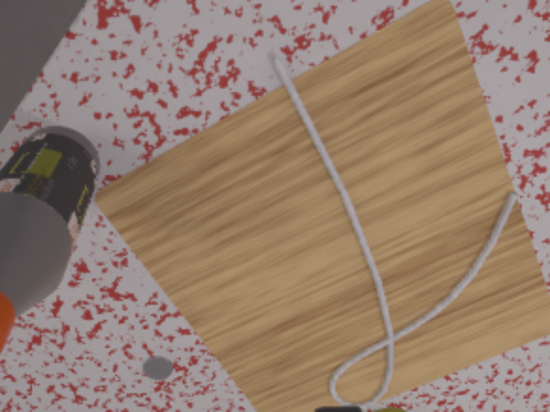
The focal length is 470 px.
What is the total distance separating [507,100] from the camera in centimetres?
33.1

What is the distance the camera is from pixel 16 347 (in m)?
0.352

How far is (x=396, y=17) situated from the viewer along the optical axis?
290 mm

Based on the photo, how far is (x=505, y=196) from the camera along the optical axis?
1.202 ft

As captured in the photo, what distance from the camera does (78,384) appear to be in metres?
0.383

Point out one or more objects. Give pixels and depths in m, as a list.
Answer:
- bottle (12, 247): 0.175 m
- coin (157, 367): 0.386 m

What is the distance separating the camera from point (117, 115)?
0.923ft
